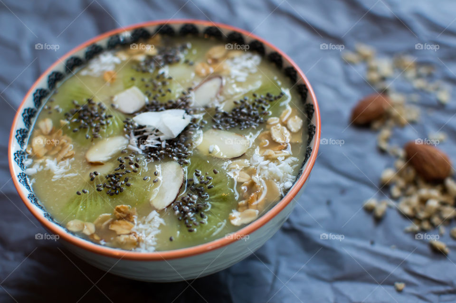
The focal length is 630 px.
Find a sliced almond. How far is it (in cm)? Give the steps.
Location: (223, 144)
Edge pixels: (200, 143), (248, 146)
Span in the image = √((248 − 200)² + (146 − 143)²) = 48 px
Actual span ≈ 2.1 cm
Depth = focal length × actual span / span in the image = 630 × 2.1 / 48 = 27.6 cm
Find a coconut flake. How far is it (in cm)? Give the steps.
Location: (164, 123)
Edge pixels: (133, 120), (191, 121)
Span in the image = √((191 − 133)² + (121 − 120)²) = 58 px
Actual span ≈ 2.4 cm
Depth = focal length × actual span / span in the image = 630 × 2.4 / 58 = 26.1 cm
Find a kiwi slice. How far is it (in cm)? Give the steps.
Location: (106, 201)
Edge pixels: (61, 212), (155, 170)
Span in the image = √((155 − 61)² + (212 − 170)²) = 103 px
Actual span ≈ 4.1 cm
Depth = focal length × actual span / span in the image = 630 × 4.1 / 103 = 25.1 cm
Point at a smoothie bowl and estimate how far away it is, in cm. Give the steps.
Location: (165, 148)
Edge pixels: (13, 175), (317, 120)
Span in the image = √((317 − 13)² + (175 − 120)²) = 309 px
Actual span ≈ 13.1 cm
Depth = focal length × actual span / span in the image = 630 × 13.1 / 309 = 26.7 cm
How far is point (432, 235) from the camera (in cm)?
30.2
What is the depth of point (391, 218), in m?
0.309
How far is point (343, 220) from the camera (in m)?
0.308
